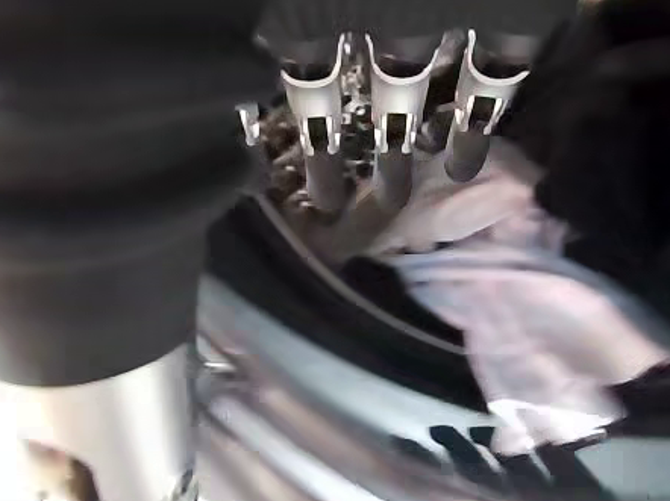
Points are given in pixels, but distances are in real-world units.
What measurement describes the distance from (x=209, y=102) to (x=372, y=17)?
2.7 cm

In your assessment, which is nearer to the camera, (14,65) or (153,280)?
(14,65)

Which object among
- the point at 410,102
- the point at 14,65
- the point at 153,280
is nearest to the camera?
the point at 14,65

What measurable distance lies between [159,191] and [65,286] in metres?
0.018

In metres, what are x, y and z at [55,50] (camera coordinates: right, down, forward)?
(-0.027, -0.019, 0.049)

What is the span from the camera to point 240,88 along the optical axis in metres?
0.064

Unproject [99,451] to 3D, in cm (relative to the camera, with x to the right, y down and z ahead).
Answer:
(-4.1, 3.5, 8.1)

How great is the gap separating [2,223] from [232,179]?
0.028m

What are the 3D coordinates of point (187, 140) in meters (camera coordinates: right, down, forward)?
(-0.019, -0.014, 0.063)

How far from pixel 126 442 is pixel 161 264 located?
1.42 inches

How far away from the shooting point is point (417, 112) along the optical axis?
0.501 feet

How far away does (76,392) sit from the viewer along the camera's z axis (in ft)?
0.247

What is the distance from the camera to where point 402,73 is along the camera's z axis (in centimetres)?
13.7

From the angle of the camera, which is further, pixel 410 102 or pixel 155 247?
pixel 410 102

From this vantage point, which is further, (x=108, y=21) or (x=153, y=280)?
(x=153, y=280)

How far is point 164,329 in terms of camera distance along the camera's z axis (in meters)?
0.078

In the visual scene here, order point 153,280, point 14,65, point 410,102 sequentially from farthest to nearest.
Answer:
point 410,102 > point 153,280 > point 14,65

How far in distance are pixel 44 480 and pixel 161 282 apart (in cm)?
4.6

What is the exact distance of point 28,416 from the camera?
0.250ft

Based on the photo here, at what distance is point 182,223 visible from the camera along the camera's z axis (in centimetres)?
6.8

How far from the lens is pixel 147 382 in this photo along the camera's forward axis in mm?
81

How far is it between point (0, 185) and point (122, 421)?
45 millimetres

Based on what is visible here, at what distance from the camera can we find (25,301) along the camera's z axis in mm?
63
